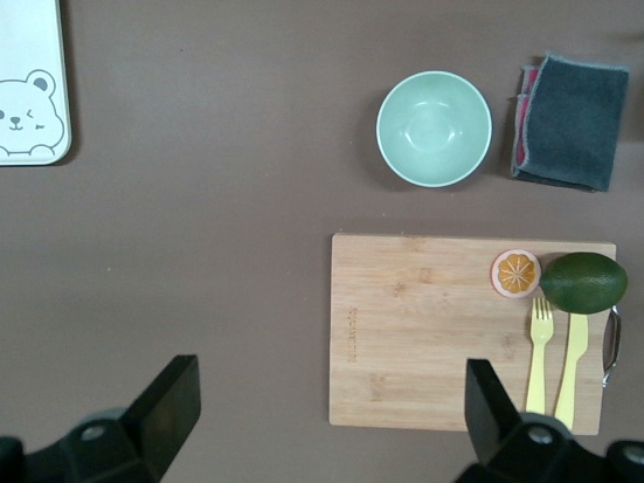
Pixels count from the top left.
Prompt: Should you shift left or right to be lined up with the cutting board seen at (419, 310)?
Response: The cutting board seen at (419, 310) is positioned to the gripper's right.

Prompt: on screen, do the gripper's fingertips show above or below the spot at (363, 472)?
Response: In the picture, the gripper's fingertips are above the spot at (363, 472).

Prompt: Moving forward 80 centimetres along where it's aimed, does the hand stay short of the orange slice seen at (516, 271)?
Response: No

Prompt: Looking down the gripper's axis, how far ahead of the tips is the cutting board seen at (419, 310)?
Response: Measured along the approach axis, the fingertips are short of the cutting board seen at (419, 310) by 36 centimetres.

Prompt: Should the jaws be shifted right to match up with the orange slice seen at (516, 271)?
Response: Yes

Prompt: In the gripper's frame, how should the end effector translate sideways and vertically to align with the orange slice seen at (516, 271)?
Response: The sideways and vertical offset from the gripper's axis to the orange slice seen at (516, 271) is 19 centimetres to the right and 6 centimetres down.

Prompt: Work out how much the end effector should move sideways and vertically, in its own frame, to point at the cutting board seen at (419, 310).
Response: The sideways and vertical offset from the gripper's axis to the cutting board seen at (419, 310) is 8 centimetres to the right and 11 centimetres down.

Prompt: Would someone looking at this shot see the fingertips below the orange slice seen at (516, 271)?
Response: Yes.

